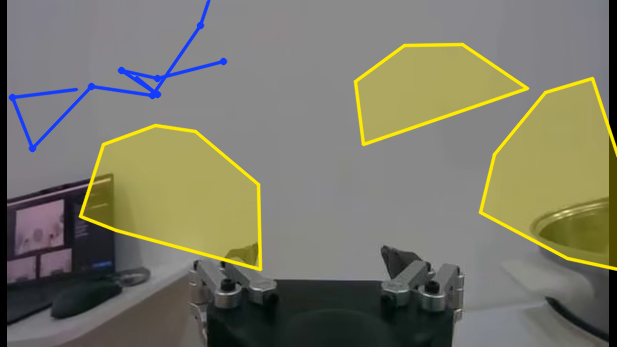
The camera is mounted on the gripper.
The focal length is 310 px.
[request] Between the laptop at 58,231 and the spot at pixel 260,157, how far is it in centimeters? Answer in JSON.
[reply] {"answer_cm": 57.2}
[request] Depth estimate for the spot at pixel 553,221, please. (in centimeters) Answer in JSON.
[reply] {"answer_cm": 37.8}
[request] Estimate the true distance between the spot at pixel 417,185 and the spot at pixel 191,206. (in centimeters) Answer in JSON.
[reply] {"answer_cm": 52.2}
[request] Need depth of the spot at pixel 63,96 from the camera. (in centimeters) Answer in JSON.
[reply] {"answer_cm": 81.3}
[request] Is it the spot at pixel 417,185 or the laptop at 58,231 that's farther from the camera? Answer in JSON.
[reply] {"answer": "laptop at 58,231"}
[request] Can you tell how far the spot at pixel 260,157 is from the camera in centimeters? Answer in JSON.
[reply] {"answer_cm": 70.4}
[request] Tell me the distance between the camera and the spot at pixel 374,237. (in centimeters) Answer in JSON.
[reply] {"answer_cm": 65.9}
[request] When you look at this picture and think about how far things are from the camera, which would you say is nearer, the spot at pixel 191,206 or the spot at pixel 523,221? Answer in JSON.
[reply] {"answer": "spot at pixel 523,221"}
